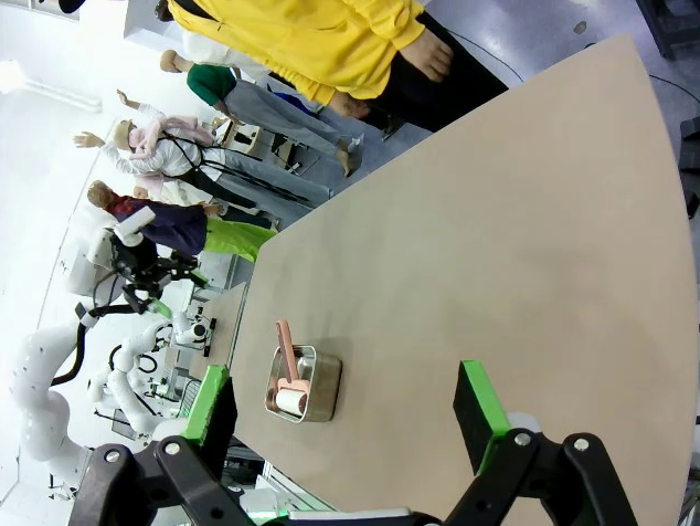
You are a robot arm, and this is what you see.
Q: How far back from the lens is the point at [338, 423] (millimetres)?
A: 592 mm
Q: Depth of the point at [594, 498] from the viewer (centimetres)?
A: 6.7 cm
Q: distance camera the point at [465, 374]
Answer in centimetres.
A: 12.7 cm
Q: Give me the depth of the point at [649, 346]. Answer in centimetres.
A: 25.2 cm
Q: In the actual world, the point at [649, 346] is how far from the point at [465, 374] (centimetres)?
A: 23.9 cm
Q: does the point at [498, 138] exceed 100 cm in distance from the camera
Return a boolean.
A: false
